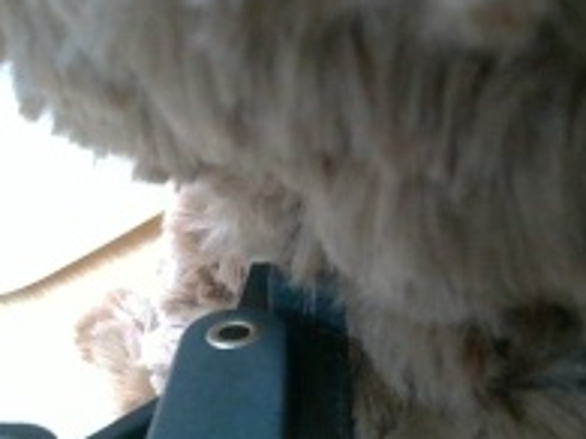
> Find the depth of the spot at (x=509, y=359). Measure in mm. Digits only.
65
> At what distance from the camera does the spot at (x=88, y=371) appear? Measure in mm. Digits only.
201
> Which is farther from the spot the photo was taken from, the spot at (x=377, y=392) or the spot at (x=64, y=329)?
spot at (x=64, y=329)
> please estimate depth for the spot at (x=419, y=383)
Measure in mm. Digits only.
69
